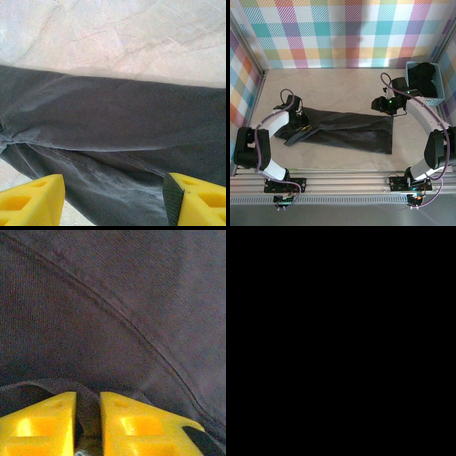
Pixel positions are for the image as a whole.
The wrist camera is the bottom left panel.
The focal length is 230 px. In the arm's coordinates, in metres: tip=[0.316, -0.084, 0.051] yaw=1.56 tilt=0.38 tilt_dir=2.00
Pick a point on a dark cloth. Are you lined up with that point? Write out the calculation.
Dark cloth: pixel (78, 294)
Going straight down, the gripper lands at: (88, 403)
Gap right in the picture ≈ 0.004 m
Gap up in the picture ≈ 0.042 m
Picture right, in the arm's axes = (cos(yaw), sin(yaw)) = (cos(1.56), sin(1.56)) = (0.011, 1.000)
Picture up, in the arm's axes = (-sin(yaw), cos(yaw)) = (-1.000, 0.011)
Move = gap right · picture right + gap up · picture up = 0.004 · (0.011, 1.000) + 0.042 · (-1.000, 0.011) = (-0.042, 0.004) m
Target = tip + move = (0.316, -0.084) + (-0.042, 0.004) = (0.274, -0.080) m
Distance to move = √((-0.042)² + 0.004²) = 0.042 m
Lined up (within 0.02 m)? 0.042 ≥ 0.02, so no
